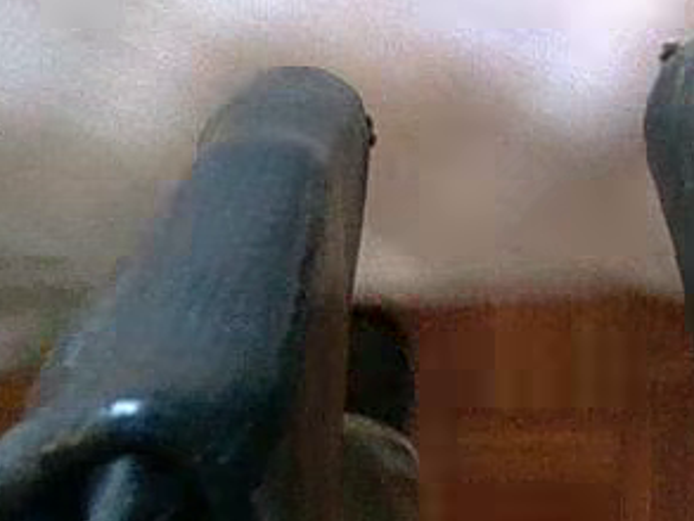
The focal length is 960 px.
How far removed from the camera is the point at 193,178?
71 millimetres

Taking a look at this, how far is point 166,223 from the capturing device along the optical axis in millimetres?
67

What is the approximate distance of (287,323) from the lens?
6.3 cm

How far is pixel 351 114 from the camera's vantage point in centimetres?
8.8

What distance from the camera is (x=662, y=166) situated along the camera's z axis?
3.56 inches
